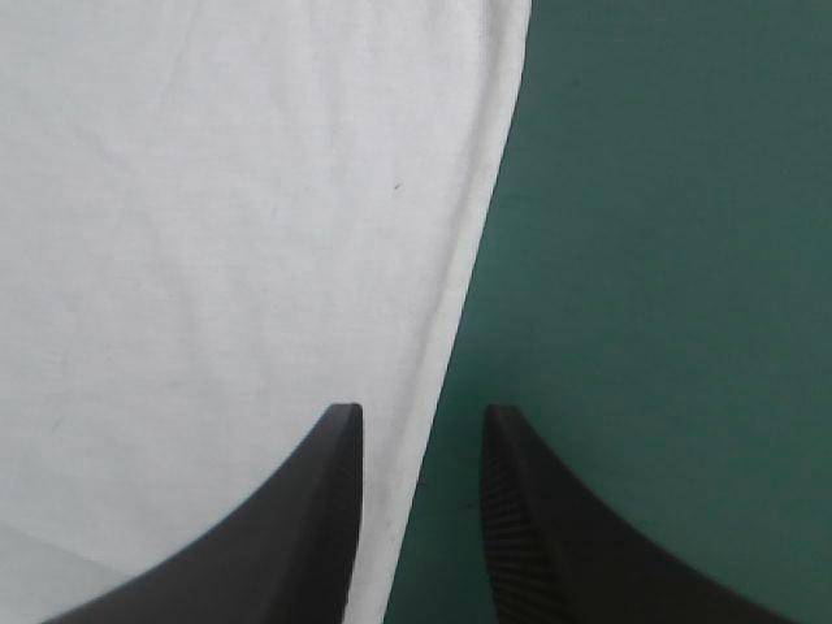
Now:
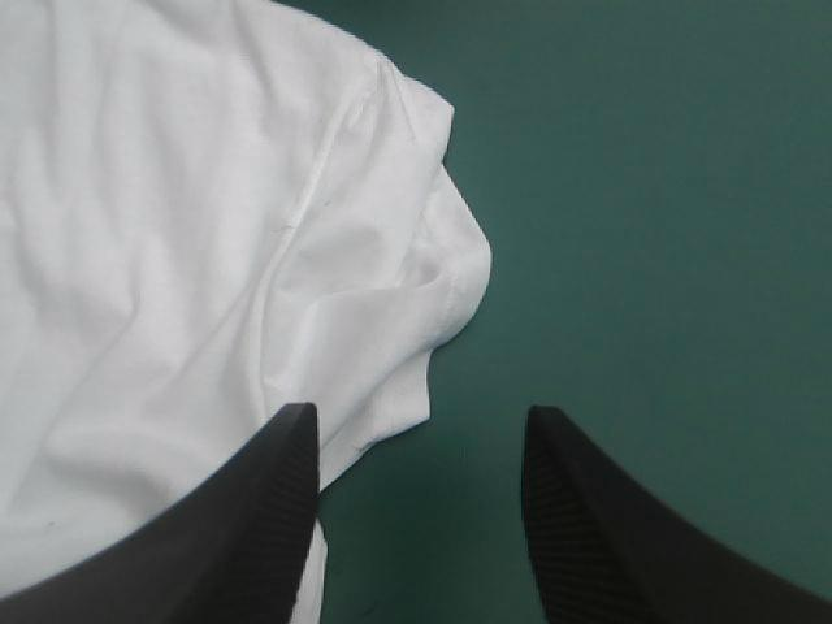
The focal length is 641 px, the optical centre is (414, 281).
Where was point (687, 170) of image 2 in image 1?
out of view
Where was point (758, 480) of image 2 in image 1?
out of view
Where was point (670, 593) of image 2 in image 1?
on the gripper
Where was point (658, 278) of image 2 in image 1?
out of view
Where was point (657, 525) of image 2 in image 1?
on the gripper
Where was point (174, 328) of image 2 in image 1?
[364, 132]
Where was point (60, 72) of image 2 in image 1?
out of view
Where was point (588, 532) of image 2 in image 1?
on the gripper
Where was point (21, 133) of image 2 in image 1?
out of view
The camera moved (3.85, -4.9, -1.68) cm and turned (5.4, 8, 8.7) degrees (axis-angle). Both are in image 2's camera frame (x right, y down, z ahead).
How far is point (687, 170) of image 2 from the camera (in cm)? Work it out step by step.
Same point in image 1: out of view, so can't triangulate
Depth by eye ≈ 31.7 cm
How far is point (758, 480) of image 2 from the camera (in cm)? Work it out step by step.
Same point in image 1: out of view, so can't triangulate
Depth by eye ≈ 27.5 cm
